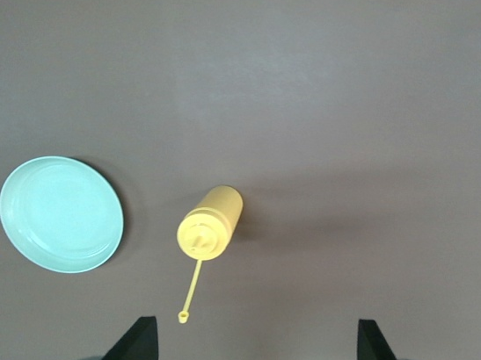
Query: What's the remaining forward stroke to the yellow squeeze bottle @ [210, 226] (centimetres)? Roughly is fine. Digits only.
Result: 25
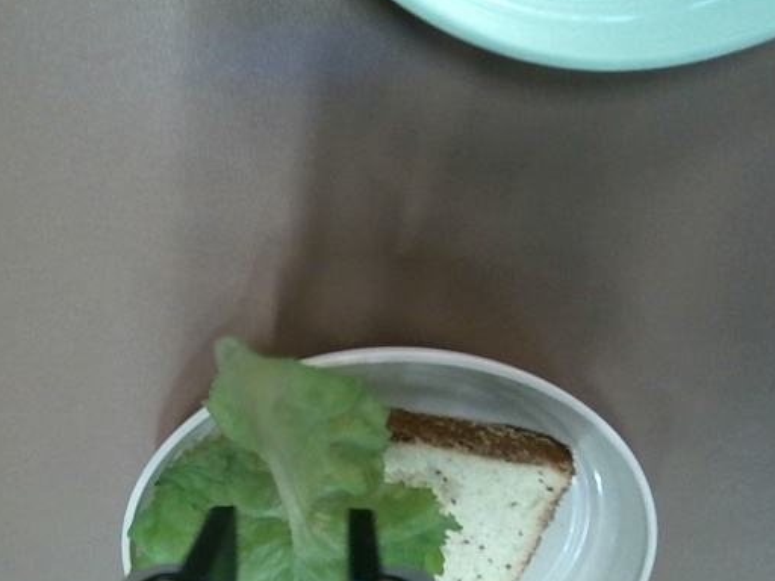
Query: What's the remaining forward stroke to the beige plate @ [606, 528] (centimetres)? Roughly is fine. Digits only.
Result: 5
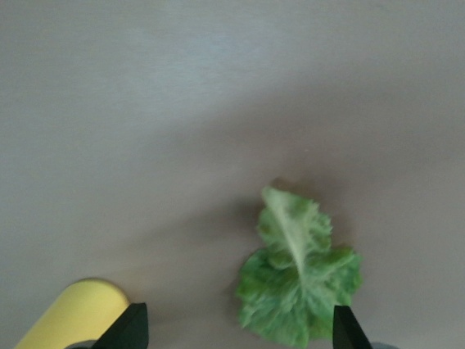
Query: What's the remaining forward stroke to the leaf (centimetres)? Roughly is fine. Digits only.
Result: 11
